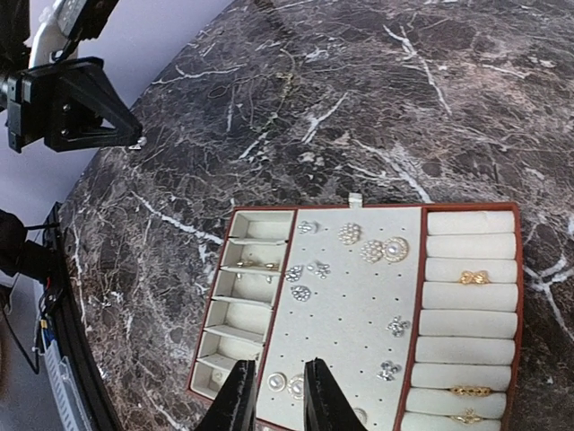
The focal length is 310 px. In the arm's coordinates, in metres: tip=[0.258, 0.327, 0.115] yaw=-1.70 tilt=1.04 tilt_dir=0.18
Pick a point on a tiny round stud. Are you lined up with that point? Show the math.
Tiny round stud: pixel (275, 381)
Going straight down, the gripper lands at: (346, 371)
Offset right in the image ≈ -0.046 m
Offset up in the image ≈ -0.005 m
Image right, in the arm's axes = (cos(yaw), sin(yaw)) = (cos(-1.70), sin(-1.70)) = (-0.129, -0.992)
Image up, in the arm's axes = (-sin(yaw), cos(yaw)) = (0.992, -0.129)
Move = offset right × image right + offset up × image up = -0.046 × (-0.129, -0.992) + (-0.005) × (0.992, -0.129) = (0.001, 0.046) m
Target = tip + move = (0.258, 0.327) + (0.001, 0.046) = (0.259, 0.373) m
Distance to move = √(0.001² + 0.046²) = 0.046 m
Lined up (within 0.02 m)? 0.046 ≥ 0.02, so no
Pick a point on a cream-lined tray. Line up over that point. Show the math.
Cream-lined tray: pixel (413, 323)
Going straight down, the gripper lands at: (346, 371)
Offset right in the image ≈ 0.040 m
Offset up in the image ≈ 0.022 m
Image right, in the arm's axes = (cos(yaw), sin(yaw)) = (cos(-1.70), sin(-1.70)) = (-0.129, -0.992)
Image up, in the arm's axes = (-sin(yaw), cos(yaw)) = (0.992, -0.129)
Move = offset right × image right + offset up × image up = 0.040 × (-0.129, -0.992) + 0.022 × (0.992, -0.129) = (0.017, -0.043) m
Target = tip + move = (0.258, 0.327) + (0.017, -0.043) = (0.275, 0.284) m
Distance to move = √(0.017² + (-0.043)²) = 0.046 m
Lined up already (within 0.02 m)? 0.046 ≥ 0.02, so no
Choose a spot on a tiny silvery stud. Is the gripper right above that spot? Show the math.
Tiny silvery stud: pixel (350, 233)
Going straight down, the gripper lands at: (346, 371)
Offset right in the image ≈ 0.009 m
Offset up in the image ≈ 0.084 m
Image right, in the arm's axes = (cos(yaw), sin(yaw)) = (cos(-1.70), sin(-1.70)) = (-0.129, -0.992)
Image up, in the arm's axes = (-sin(yaw), cos(yaw)) = (0.992, -0.129)
Move = offset right × image right + offset up × image up = 0.009 × (-0.129, -0.992) + 0.084 × (0.992, -0.129) = (0.082, -0.020) m
Target = tip + move = (0.258, 0.327) + (0.082, -0.020) = (0.340, 0.307) m
Distance to move = √(0.082² + (-0.020)²) = 0.084 m
Lined up (within 0.02 m)? 0.084 ≥ 0.02, so no
